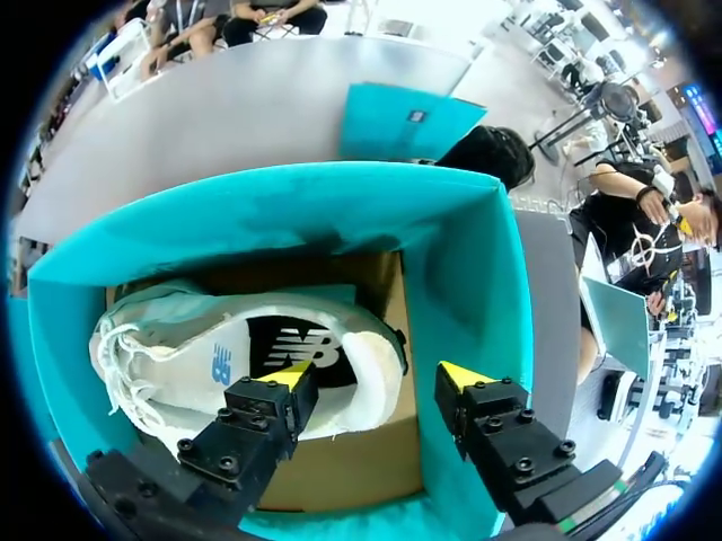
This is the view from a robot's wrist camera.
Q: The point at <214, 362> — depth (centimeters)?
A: 10.1
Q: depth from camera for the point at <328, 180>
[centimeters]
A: 8.0
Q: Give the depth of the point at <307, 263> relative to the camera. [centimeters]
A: 19.8
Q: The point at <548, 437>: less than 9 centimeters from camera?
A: yes
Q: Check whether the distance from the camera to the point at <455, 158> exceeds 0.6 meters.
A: yes
